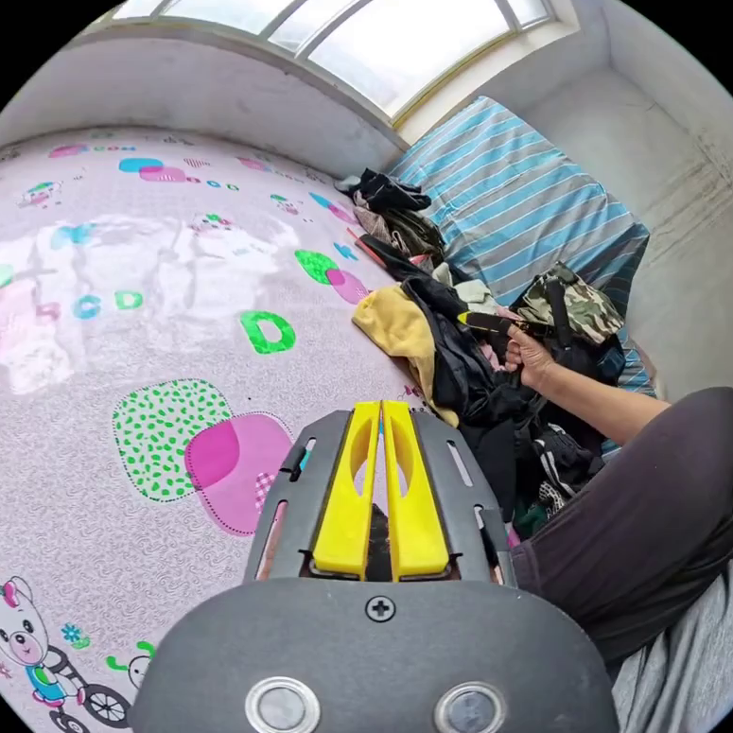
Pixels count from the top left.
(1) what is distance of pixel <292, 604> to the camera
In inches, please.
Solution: Depth: 1.6 in.
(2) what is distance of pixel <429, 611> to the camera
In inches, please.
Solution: Depth: 1.5 in.
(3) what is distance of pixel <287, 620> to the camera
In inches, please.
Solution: Depth: 1.4 in.
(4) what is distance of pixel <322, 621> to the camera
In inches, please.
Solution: Depth: 1.4 in.
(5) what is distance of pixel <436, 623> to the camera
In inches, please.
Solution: Depth: 1.4 in.
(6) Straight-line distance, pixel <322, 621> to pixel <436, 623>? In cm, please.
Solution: About 2.3 cm.
